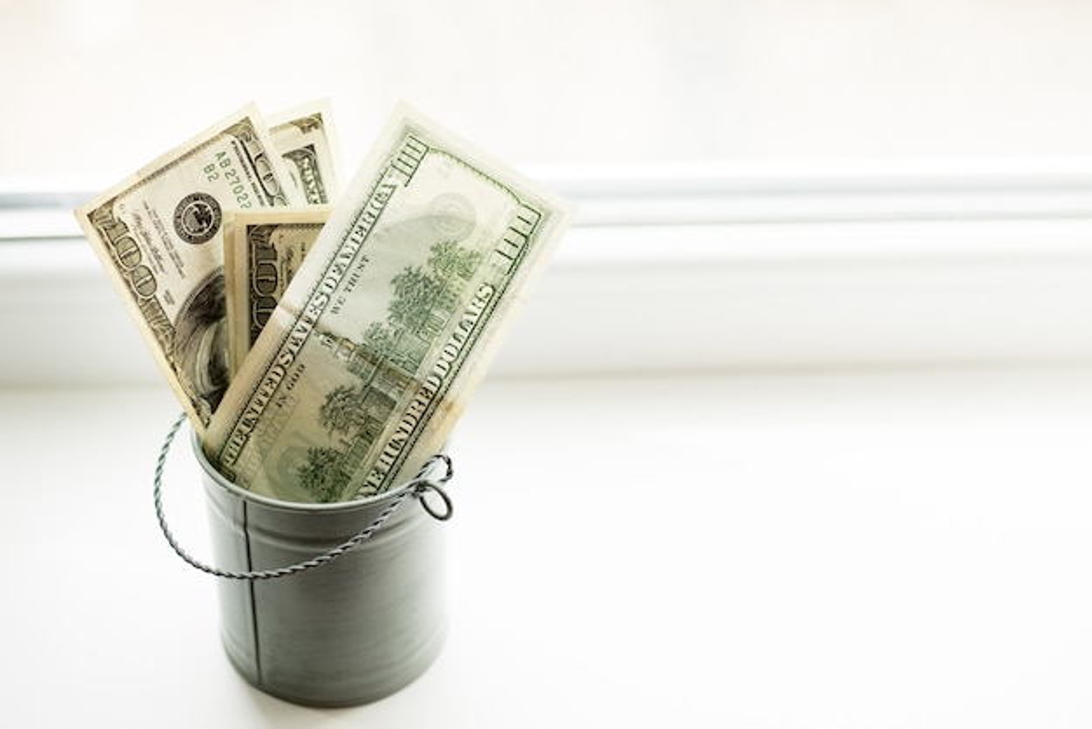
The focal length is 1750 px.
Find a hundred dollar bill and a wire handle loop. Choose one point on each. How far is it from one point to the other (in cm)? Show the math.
Hundred dollar bill: pixel (388, 320), depth ≈ 59.5 cm
Wire handle loop: pixel (330, 553), depth ≈ 54.7 cm
Offset in the image plane ≈ 7.5 cm
Depth offset = 59.5 - 54.7 = 4.8 cm
Straight-line distance = √(offset in the image plane² + depth offset²) = √(7.5² + 4.8²) = 8.9 cm
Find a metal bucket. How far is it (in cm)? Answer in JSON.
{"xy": [327, 590], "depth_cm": 56.7}
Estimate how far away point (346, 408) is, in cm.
59.0
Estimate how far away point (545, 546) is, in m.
0.69
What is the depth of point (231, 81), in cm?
78.1
